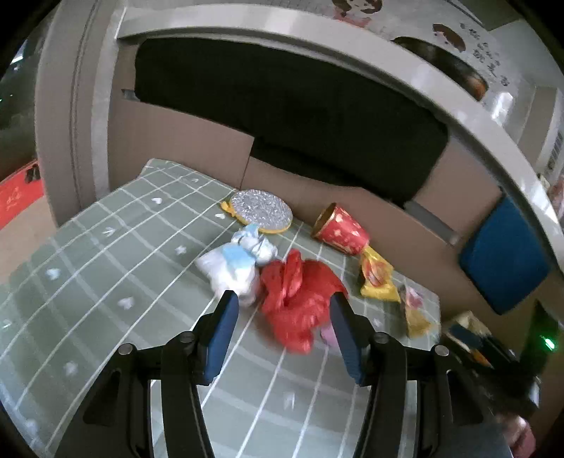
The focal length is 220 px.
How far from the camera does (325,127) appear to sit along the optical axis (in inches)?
11.52

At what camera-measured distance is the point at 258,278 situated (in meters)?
0.224

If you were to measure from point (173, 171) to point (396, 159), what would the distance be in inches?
15.43

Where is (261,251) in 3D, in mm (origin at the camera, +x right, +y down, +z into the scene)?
(-23, 14, 239)

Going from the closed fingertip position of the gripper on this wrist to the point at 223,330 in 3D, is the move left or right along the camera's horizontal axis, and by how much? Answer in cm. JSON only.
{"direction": "left", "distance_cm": 2.6}

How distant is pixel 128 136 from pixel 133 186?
0.921ft

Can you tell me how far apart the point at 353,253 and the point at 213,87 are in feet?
1.263

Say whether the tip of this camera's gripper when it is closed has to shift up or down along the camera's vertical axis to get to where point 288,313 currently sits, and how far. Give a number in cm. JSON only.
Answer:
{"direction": "down", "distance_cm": 3.1}

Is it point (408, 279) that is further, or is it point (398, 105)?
point (408, 279)

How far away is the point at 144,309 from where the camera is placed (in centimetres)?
17.5

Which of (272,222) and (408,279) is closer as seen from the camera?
(272,222)

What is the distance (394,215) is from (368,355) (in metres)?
0.333

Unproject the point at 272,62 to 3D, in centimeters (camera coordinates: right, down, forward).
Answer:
(-1.6, -27.4, 25.7)

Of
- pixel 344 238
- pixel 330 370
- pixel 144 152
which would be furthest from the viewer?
pixel 144 152

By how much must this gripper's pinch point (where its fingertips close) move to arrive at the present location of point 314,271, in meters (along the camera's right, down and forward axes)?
(0.034, -0.001, 0.094)

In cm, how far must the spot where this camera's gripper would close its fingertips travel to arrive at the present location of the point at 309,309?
7.0

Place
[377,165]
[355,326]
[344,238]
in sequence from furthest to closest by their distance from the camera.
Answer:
1. [344,238]
2. [377,165]
3. [355,326]

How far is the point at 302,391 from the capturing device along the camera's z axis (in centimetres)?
17.4

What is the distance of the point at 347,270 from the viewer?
13.51 inches

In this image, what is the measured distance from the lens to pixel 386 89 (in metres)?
0.238

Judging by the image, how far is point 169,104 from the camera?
348mm

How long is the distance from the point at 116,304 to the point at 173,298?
2.53 inches

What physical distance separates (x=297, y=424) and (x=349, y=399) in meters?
0.066

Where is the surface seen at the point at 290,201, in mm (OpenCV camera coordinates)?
(13, -68, 395)

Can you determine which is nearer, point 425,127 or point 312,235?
point 425,127

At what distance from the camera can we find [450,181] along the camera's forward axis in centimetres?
27.7

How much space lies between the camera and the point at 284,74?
263mm
